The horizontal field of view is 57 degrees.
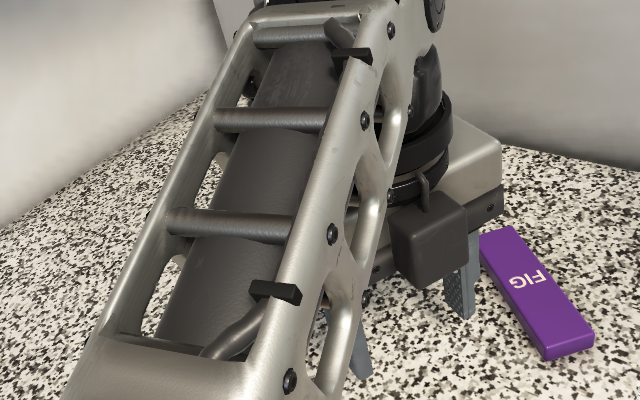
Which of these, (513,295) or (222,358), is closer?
(222,358)

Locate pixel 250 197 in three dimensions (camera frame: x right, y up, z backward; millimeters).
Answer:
(-19, 1, -164)

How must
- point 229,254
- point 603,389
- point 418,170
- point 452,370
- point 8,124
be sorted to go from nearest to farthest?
point 229,254 → point 418,170 → point 603,389 → point 452,370 → point 8,124

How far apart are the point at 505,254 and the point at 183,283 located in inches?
13.84

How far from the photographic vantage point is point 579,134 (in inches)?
21.98

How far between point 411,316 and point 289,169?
30.7 centimetres

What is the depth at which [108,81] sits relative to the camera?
720 mm

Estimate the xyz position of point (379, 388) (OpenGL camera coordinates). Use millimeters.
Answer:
(41, -130, -406)

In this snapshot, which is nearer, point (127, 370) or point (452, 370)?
point (127, 370)

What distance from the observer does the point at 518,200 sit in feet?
1.73

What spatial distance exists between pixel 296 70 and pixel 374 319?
0.30 m

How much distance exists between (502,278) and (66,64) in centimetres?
53.0

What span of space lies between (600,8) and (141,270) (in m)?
0.46

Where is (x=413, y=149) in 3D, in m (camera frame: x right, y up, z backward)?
(0.039, 0.021, -0.248)

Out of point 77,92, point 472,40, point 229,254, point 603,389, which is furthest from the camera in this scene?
point 77,92

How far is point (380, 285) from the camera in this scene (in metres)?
0.48

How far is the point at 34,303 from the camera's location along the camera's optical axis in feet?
1.80

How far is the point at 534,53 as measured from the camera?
1.764ft

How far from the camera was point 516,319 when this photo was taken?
1.403ft

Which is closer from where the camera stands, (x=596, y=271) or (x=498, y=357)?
(x=498, y=357)

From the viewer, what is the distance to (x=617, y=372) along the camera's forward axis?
1.247 ft

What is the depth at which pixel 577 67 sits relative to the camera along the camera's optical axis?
520 mm

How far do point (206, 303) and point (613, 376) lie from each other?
328 millimetres
